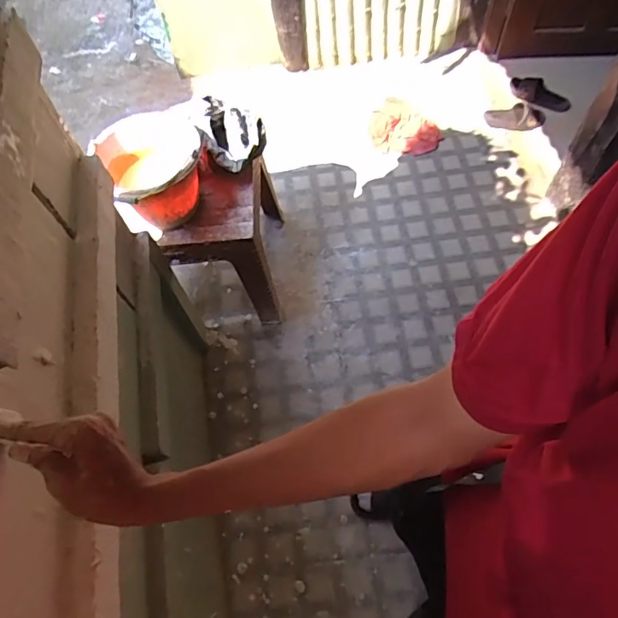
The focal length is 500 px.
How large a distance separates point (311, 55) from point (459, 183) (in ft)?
2.739

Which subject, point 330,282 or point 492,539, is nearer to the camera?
point 492,539

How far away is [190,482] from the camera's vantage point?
16.47 inches

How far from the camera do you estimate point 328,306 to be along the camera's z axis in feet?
5.535

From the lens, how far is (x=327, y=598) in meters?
1.285

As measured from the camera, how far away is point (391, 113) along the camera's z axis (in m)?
2.005

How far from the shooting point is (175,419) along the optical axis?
1.453 meters

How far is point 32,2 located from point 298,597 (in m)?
2.701

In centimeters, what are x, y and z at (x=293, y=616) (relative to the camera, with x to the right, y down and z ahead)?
(-4.0, 78.9, 127.7)

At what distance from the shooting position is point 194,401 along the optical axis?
4.999ft

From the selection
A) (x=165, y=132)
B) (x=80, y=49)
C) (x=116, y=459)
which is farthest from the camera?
(x=80, y=49)

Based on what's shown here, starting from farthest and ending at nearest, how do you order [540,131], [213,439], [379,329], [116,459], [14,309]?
[540,131] → [379,329] → [213,439] → [14,309] → [116,459]

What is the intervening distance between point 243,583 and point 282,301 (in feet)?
2.747

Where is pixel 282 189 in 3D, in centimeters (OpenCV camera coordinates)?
(-9.8, -44.8, 187.5)

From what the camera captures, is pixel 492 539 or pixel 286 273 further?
pixel 286 273

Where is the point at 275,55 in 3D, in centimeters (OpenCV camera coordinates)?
(-13.8, -103.7, 204.2)

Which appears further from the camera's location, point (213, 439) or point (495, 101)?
point (495, 101)

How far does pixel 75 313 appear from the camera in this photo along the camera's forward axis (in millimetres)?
768

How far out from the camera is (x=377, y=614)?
126.2 cm

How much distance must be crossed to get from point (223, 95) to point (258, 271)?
1224 mm

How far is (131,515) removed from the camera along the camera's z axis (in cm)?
42.0

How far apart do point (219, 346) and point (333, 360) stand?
1.227ft

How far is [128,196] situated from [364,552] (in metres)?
1.070
